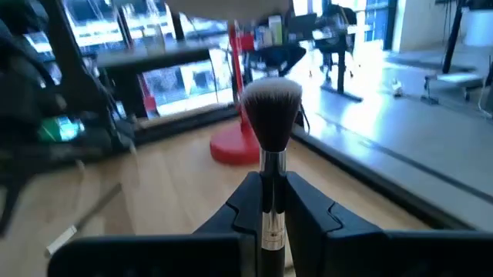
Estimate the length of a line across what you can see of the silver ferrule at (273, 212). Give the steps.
Physical size ≈ 4.1 cm
Endpoints: (273, 152), (273, 250)
Size in pixels = 250 − 152 = 98 px
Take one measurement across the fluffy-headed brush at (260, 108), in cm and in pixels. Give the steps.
Physical size ≈ 2.1 cm
Endpoints: (242, 102), (293, 120)
Size in pixels = √((293 − 242)² + (120 − 102)²) = 54 px
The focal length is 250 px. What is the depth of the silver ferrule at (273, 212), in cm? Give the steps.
Depth = focal length × physical size ÷ size in pixels = 250 × 4.1 ÷ 98 = 10.5 cm
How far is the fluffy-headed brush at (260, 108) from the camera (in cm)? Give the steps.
Depth = focal length × physical size ÷ size in pixels = 250 × 2.1 ÷ 54 = 9.7 cm
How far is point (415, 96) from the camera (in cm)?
282.0
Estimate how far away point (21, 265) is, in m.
0.312
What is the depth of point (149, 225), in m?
0.349
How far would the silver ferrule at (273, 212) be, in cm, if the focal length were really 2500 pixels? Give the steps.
Depth = focal length × physical size ÷ size in pixels = 2500 × 4.1 ÷ 98 = 104.6 cm
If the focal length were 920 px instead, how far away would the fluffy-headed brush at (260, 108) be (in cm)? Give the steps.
Depth = focal length × physical size ÷ size in pixels = 920 × 2.1 ÷ 54 = 35.8 cm
